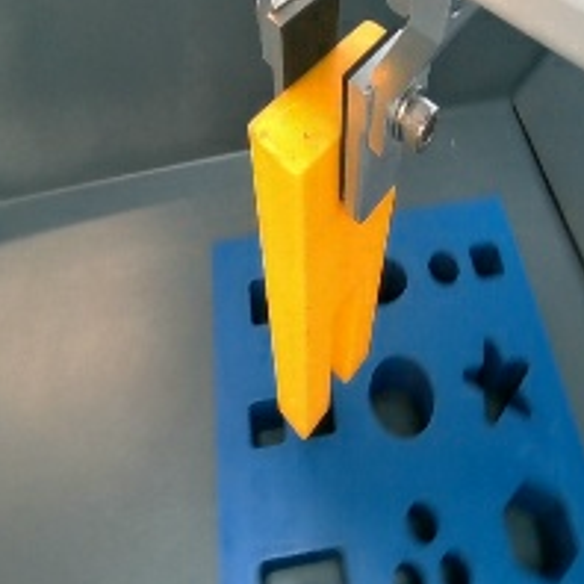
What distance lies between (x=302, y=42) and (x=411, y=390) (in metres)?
0.252

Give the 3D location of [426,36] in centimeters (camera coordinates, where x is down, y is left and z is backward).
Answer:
(-4.3, -3.0, -9.9)

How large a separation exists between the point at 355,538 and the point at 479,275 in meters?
0.187

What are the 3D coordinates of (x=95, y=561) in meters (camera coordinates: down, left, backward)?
(0.137, 0.133, -0.323)

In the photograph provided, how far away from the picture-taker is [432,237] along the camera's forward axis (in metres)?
0.345

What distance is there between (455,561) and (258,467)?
12.4 centimetres

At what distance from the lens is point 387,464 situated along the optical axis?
28.7cm

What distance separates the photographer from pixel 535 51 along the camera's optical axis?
1.402 feet

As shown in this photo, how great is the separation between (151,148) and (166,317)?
0.429 feet

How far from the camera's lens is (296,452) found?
29.3cm

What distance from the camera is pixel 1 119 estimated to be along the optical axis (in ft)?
1.313

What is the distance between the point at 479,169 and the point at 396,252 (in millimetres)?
149

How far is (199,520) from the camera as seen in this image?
1.080 feet

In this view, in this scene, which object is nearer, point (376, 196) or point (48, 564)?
point (376, 196)

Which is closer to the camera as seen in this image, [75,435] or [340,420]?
[340,420]

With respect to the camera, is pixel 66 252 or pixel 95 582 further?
pixel 66 252

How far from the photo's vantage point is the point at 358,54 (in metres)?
0.135

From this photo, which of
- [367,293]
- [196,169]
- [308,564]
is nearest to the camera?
[367,293]

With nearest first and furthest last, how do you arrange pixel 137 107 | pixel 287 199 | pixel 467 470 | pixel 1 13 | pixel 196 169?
pixel 287 199 < pixel 467 470 < pixel 1 13 < pixel 137 107 < pixel 196 169

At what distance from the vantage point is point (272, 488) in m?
0.286

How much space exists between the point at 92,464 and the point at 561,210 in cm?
42.3

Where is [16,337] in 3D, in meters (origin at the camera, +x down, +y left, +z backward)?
(0.028, 0.228, -0.390)

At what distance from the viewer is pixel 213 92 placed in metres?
0.416
